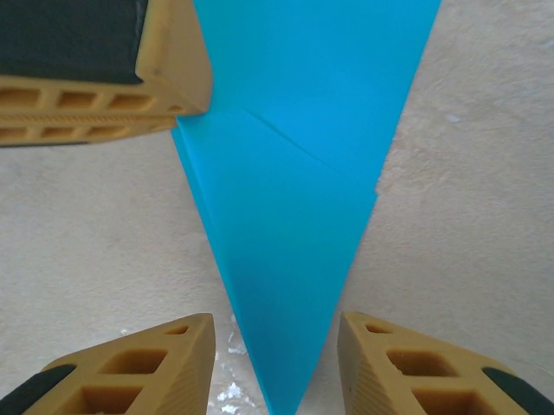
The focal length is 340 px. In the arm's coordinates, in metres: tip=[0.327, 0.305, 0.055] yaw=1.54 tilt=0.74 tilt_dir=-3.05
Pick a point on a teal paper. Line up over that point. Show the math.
Teal paper: at (278, 246)
Going straight down, the gripper lands at: (286, 321)
Error right in the picture ≈ -0.002 m
Error up in the picture ≈ 0.026 m
Picture right, in the arm's axes = (cos(yaw), sin(yaw)) = (cos(1.54), sin(1.54)) = (0.031, 1.000)
Picture up, in the arm's axes = (-sin(yaw), cos(yaw)) = (-1.000, 0.031)
Move = error right · picture right + error up · picture up = -0.002 · (0.031, 1.000) + 0.026 · (-1.000, 0.031) = (-0.026, -0.001) m
Target = tip + move = (0.327, 0.305) + (-0.026, -0.001) = (0.301, 0.304) m
Distance to move = √((-0.026)² + (-0.001)²) = 0.026 m
Lined up before moving (within 0.02 m)? 0.026 ≥ 0.02, so no
